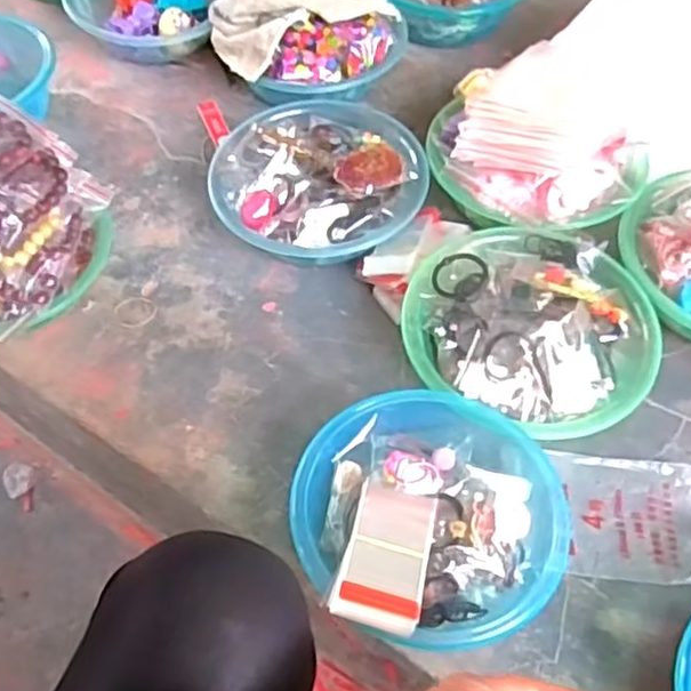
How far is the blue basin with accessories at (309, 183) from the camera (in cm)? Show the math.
Edges: (206, 182), (430, 182)
Real size ~ 25.7 cm
Apparent size = 430 - 206 = 224 px
Focal length ~ 750 px
Depth = focal length * real size / apparent size = 750 * 25.7 / 224 = 86.0 cm
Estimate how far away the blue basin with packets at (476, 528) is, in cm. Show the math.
Edges: (288, 521), (571, 521)
Real size ~ 24.5 cm
Apparent size = 571 - 288 = 283 px
Depth = focal length * real size / apparent size = 750 * 24.5 / 283 = 64.9 cm
